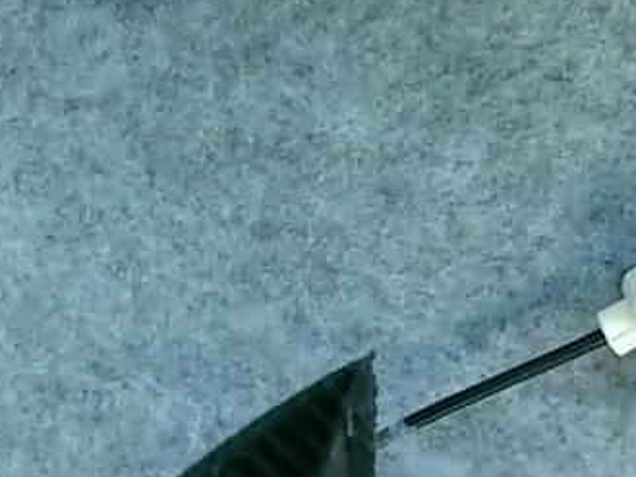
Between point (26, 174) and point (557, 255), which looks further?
point (26, 174)

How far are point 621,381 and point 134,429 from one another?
12.1 centimetres

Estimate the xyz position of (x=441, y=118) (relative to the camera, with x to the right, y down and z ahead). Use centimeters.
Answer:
(2.9, -2.9, 20.7)

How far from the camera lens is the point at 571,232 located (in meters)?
0.198

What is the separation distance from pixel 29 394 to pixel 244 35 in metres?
0.107

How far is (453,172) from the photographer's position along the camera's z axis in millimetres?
206

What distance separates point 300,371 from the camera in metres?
0.215

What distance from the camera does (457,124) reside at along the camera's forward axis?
206 mm

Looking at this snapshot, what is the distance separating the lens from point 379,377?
0.688ft

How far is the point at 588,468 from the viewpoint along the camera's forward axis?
7.70 inches

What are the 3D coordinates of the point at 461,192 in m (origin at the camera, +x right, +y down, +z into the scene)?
(0.034, -0.011, 0.205)

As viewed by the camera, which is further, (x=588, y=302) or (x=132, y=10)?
(x=132, y=10)

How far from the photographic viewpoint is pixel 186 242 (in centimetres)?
22.4

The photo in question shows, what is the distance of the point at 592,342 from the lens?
188 millimetres

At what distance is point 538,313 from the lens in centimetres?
20.0

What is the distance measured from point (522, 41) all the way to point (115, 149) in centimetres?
10.5

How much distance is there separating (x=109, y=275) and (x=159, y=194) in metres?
0.025

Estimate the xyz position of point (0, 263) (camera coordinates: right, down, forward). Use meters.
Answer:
(-0.081, 0.007, 0.238)

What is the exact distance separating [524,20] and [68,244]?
127 millimetres

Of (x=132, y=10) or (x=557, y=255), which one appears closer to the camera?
(x=557, y=255)
